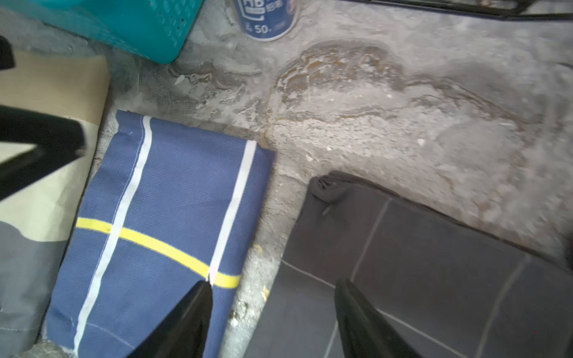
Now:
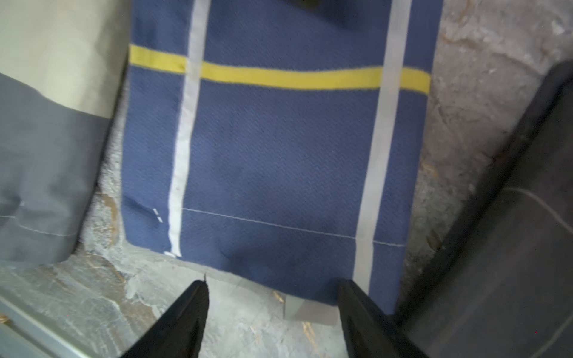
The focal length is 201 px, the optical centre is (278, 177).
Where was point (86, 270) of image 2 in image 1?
[41, 356]
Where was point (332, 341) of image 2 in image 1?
out of view
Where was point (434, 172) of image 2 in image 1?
[260, 248]
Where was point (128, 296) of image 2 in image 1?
out of view
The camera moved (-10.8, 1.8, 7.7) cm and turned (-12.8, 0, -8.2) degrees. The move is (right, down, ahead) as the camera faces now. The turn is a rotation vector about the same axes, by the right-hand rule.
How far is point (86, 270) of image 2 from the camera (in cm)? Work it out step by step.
Same point in image 1: (41, 356)
Lens distortion: small, but non-square pixels can throw off triangulation
Estimated depth ≈ 14.0 cm
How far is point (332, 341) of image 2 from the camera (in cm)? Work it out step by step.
Same point in image 1: out of view, so can't triangulate
Estimated depth ≈ 12.0 cm
